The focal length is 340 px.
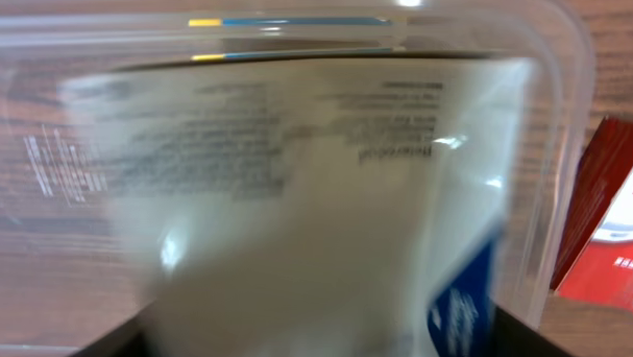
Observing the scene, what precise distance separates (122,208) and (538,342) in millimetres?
200

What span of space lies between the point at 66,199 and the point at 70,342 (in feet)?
0.380

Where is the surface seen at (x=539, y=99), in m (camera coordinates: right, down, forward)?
(0.106, -0.037, 0.158)

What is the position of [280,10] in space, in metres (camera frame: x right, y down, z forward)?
(-0.017, -0.077, 0.155)

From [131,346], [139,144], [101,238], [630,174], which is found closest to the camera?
[131,346]

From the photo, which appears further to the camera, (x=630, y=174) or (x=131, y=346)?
(x=630, y=174)

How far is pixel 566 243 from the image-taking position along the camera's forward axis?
0.166 m

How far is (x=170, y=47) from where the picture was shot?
163mm

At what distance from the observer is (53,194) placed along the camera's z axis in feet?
0.642

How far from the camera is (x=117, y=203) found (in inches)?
7.56

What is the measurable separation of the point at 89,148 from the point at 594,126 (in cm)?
26.1

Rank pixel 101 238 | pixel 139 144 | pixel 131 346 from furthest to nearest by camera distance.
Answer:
pixel 101 238 → pixel 139 144 → pixel 131 346

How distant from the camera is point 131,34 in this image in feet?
0.532

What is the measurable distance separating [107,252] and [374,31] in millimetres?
199

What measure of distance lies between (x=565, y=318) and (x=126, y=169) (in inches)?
10.69

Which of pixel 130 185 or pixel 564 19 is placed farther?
pixel 130 185

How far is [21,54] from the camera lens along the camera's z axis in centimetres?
16.9

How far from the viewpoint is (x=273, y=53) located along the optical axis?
15.9 cm

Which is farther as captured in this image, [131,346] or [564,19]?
[564,19]

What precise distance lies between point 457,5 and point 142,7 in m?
0.145

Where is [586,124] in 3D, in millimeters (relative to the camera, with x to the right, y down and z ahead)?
(133, -26, 163)

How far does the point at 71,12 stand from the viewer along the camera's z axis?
0.527ft

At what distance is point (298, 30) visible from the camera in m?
0.157
